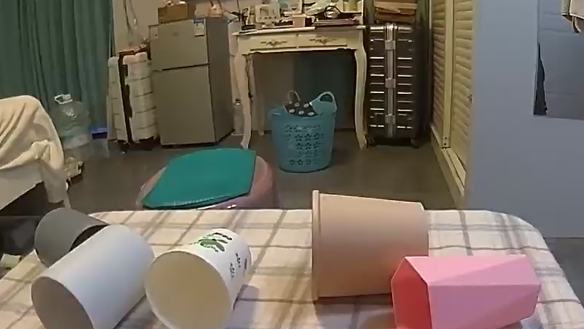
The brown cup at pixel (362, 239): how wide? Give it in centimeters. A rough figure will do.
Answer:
9 centimeters
